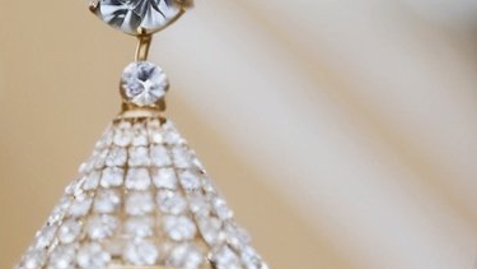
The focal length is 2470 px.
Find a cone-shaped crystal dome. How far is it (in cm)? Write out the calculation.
Pixel: (139, 237)
Endpoints: (24, 255), (238, 225)
Apparent size = √((238 - 24)² + (255 - 225)²) = 216 px
Real size ≈ 1.4 cm
Depth = focal length · real size / apparent size = 2470 · 1.4 / 216 = 16.0 cm
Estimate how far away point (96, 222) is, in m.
0.16
